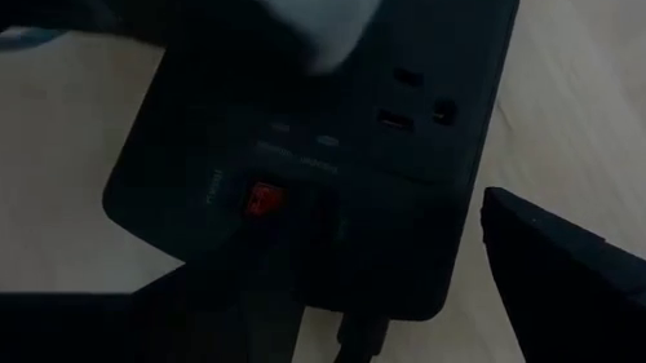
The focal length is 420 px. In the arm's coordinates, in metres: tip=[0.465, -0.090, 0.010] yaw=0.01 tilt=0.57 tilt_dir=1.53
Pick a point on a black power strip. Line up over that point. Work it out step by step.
Black power strip: pixel (364, 156)
Going straight down, the gripper lands at: (396, 203)
Gap right in the image ≈ -0.009 m
Gap up in the image ≈ 0.011 m
Image right, in the arm's axes = (cos(yaw), sin(yaw)) = (cos(0.01), sin(0.01)) = (1.000, 0.010)
Image up, in the arm's axes = (-sin(yaw), cos(yaw)) = (-0.010, 1.000)
Move = gap right × image right + gap up × image up = -0.009 × (1.000, 0.010) + 0.011 × (-0.010, 1.000) = (-0.009, 0.011) m
New position = tip + move = (0.465, -0.090) + (-0.009, 0.011) = (0.456, -0.079) m
Length of the move = √((-0.009)² + 0.011²) = 0.014 m
Lined up already (within 0.02 m)? 0.014 < 0.02, so yes
